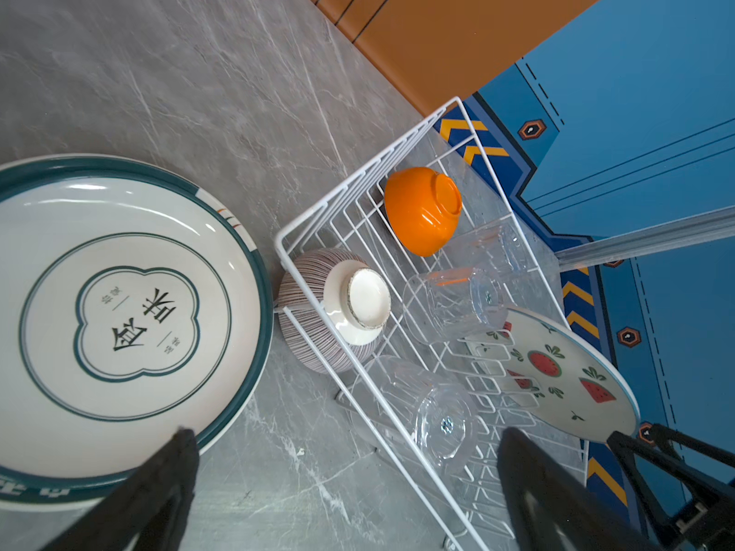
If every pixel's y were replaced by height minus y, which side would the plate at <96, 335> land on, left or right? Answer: Left
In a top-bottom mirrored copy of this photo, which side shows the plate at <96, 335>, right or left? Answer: Left
